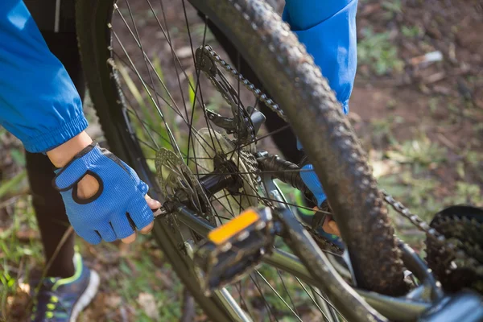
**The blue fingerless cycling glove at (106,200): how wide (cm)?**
10.8 centimetres

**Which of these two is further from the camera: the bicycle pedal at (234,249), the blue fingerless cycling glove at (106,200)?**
The blue fingerless cycling glove

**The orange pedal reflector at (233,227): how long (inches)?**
2.1 inches

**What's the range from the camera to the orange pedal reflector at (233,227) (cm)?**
80.2 centimetres

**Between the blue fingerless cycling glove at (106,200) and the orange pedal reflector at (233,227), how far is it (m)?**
0.292 metres

